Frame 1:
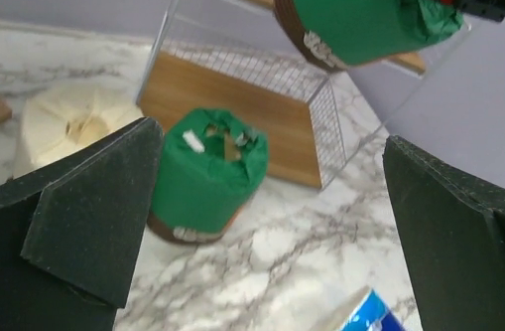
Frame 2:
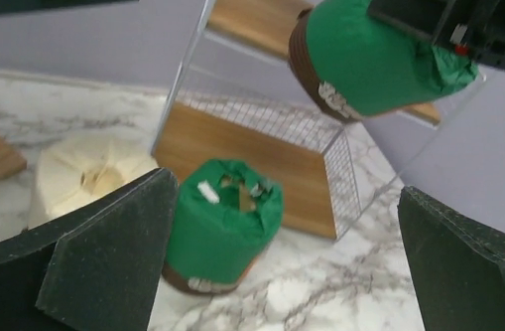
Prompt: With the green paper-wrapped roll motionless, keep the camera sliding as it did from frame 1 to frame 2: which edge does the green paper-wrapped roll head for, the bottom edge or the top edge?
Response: the bottom edge

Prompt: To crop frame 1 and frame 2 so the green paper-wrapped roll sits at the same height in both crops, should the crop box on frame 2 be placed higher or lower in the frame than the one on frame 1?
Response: lower

